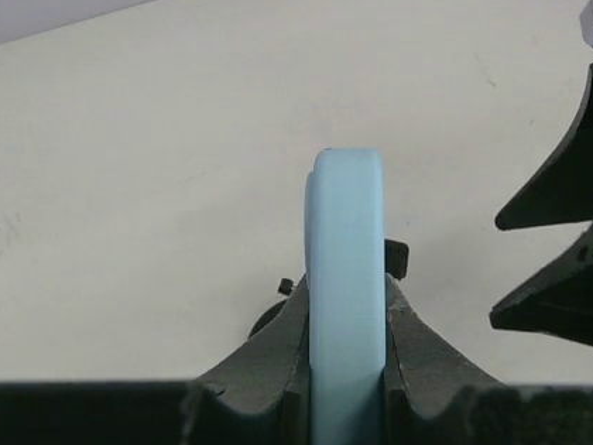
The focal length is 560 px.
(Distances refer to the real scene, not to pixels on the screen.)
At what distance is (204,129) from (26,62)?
21.4 cm

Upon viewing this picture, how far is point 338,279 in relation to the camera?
0.294ft

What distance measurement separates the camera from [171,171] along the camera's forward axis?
56.9 centimetres

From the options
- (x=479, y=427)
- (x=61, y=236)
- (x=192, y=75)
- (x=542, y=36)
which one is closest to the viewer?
(x=479, y=427)

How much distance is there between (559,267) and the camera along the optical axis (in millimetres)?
263

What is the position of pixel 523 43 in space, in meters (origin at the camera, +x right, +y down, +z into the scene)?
(0.284, -0.225, 0.666)

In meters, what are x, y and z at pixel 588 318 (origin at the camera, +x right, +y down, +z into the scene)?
(0.149, 0.049, 0.268)

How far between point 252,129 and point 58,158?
0.631 feet

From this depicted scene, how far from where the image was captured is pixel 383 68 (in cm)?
64.0

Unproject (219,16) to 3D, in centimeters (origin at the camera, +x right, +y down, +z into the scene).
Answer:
(-9.1, -24.6, 67.1)

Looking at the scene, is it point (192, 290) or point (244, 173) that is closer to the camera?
point (192, 290)

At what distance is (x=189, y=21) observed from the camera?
666 millimetres

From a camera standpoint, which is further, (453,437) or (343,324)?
(343,324)

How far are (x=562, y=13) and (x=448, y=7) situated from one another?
156mm

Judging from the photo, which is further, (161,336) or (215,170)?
(215,170)

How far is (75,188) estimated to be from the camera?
21.99 inches

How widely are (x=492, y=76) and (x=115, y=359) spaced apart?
19.86 inches

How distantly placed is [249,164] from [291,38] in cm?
18.3

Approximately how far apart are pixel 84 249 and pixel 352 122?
29.6 cm

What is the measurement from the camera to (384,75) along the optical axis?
635mm

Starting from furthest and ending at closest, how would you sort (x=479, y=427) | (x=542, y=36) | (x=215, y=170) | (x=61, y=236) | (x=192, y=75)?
1. (x=542, y=36)
2. (x=192, y=75)
3. (x=215, y=170)
4. (x=61, y=236)
5. (x=479, y=427)

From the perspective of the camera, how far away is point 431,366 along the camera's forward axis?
8.2 cm

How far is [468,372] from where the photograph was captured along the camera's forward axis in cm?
7.9
